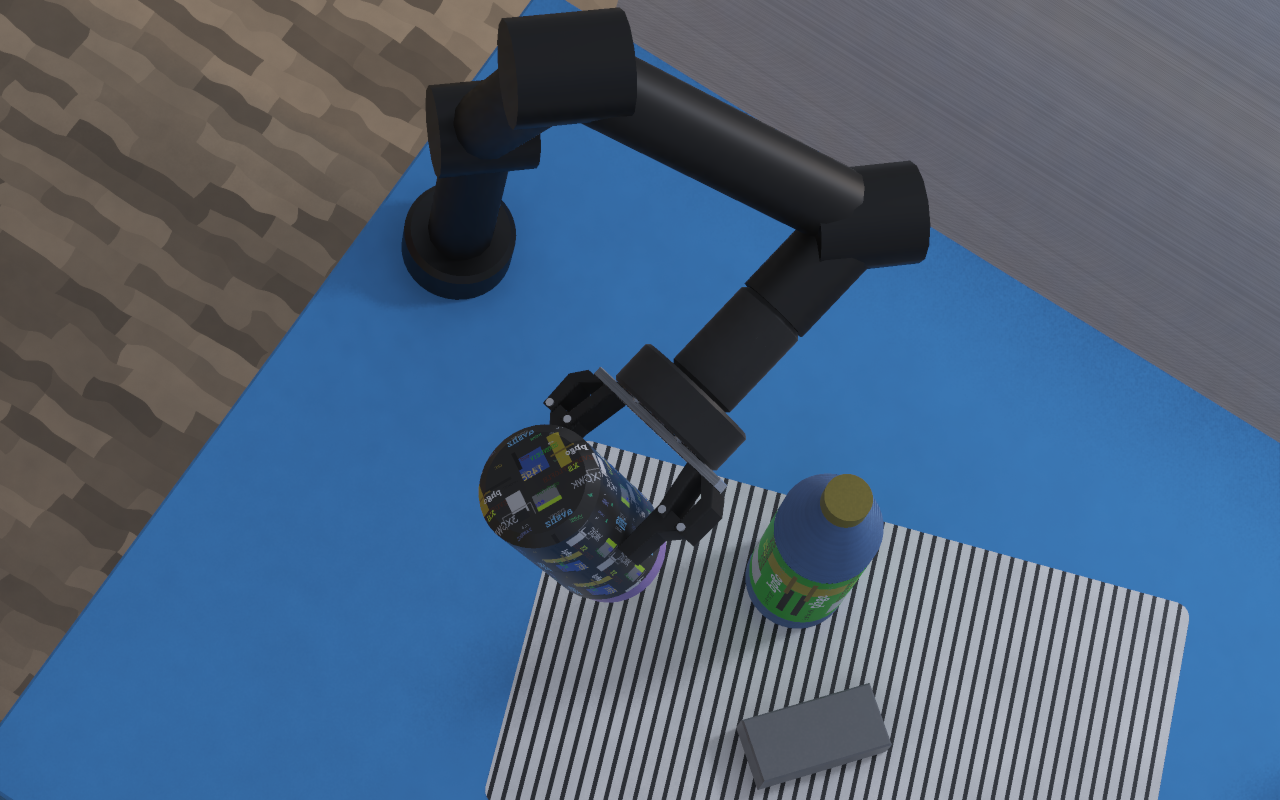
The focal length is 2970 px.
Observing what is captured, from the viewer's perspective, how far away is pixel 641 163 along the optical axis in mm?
2033

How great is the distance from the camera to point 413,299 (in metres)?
1.98

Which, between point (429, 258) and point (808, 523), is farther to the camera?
point (429, 258)

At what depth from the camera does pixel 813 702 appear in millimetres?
1894

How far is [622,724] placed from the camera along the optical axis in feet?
6.21

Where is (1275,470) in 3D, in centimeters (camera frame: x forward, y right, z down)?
(202.0, 43.2, 4.8)

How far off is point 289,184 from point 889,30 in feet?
2.98

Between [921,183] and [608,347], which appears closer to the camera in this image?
[921,183]

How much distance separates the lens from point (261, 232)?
2987mm

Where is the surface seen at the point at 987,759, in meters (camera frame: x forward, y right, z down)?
(1.919, 0.224, 0.232)

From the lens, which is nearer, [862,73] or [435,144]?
[435,144]

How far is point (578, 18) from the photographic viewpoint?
1.50 metres

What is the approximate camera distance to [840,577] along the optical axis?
1829 millimetres

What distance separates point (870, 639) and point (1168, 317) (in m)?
0.59

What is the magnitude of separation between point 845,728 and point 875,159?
705 mm

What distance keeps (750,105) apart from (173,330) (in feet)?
2.38

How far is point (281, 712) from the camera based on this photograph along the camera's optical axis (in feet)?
6.12
